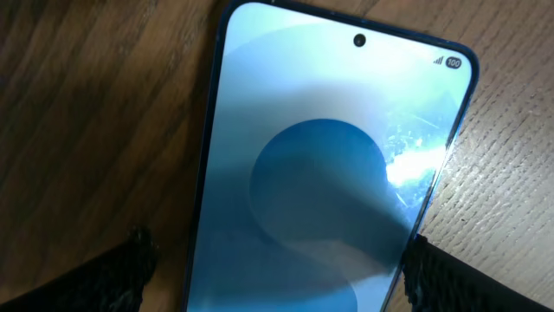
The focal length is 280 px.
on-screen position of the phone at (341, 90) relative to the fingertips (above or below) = Above.
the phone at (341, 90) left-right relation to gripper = Right.
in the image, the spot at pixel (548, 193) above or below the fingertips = Above.
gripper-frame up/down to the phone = Up by 5 cm.
